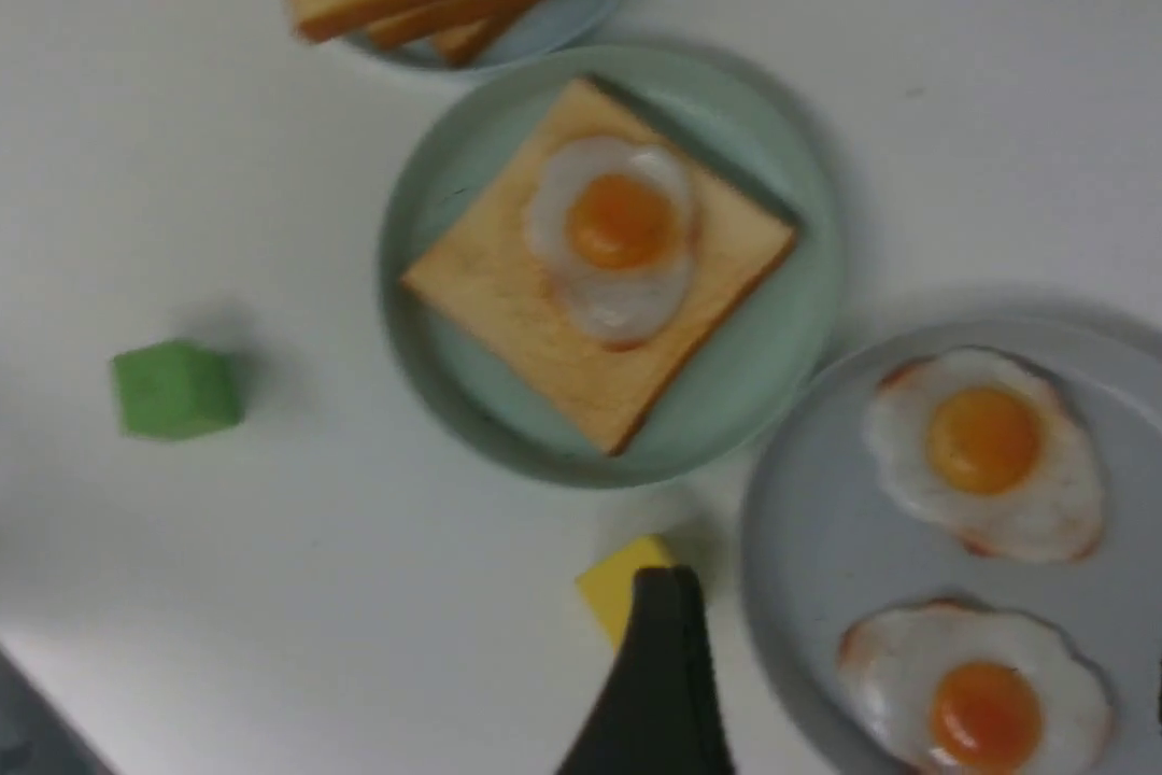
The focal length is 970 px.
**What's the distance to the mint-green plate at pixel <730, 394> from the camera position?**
39.1 centimeters

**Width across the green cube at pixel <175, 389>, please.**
4.6 centimeters

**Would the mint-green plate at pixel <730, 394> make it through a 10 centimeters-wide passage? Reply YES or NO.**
NO

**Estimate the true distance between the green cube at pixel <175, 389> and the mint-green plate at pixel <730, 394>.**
22.8 centimeters

